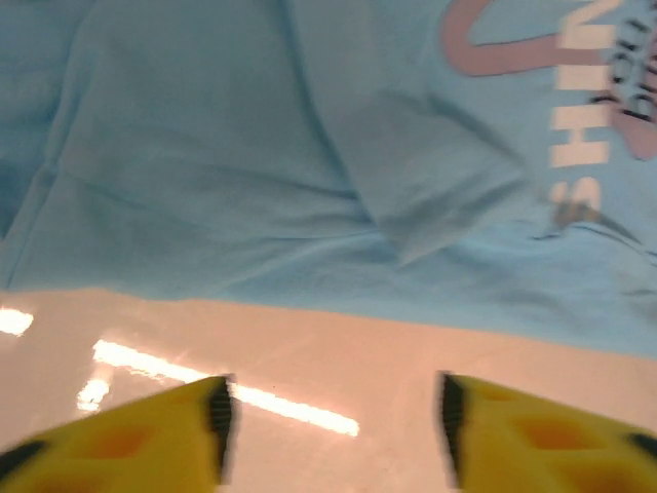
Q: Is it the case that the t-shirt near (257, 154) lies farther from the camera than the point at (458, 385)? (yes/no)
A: yes
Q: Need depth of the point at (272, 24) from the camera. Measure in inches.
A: 5.2 inches
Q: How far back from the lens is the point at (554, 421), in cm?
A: 6.9 centimetres
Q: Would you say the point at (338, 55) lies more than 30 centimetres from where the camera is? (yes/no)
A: no
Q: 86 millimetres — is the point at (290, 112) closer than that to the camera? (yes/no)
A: no
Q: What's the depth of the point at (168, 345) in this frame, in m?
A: 0.148 metres
